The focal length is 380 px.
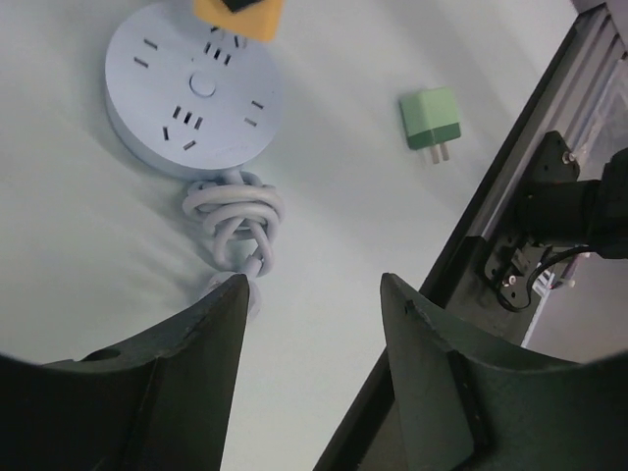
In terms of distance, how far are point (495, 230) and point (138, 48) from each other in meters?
0.341

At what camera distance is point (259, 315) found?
0.266 m

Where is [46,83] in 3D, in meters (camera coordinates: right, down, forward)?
(-0.148, -0.084, 0.207)

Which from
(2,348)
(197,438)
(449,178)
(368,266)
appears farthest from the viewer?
(449,178)

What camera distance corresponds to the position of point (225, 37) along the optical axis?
0.227 m

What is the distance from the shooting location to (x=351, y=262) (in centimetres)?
30.4

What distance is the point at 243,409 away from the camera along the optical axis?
0.857 feet

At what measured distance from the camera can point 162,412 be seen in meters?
0.069

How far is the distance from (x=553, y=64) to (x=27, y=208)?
1.722ft

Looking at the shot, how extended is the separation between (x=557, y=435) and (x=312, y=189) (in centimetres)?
25.1

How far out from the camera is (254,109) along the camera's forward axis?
232mm

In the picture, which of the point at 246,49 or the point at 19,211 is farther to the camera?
the point at 246,49

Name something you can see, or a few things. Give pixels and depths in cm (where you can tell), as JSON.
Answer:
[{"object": "strip", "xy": [191, 88], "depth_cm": 21.5}, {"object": "cord", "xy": [235, 218]}, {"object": "plug", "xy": [240, 15], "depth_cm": 18.5}]

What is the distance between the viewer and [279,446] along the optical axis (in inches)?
10.81

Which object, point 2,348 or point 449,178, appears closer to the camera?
point 2,348

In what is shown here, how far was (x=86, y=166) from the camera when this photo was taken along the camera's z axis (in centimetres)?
21.6

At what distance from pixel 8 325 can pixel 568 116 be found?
0.552 m

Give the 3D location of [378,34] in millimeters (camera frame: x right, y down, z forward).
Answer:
(50, -169, 316)
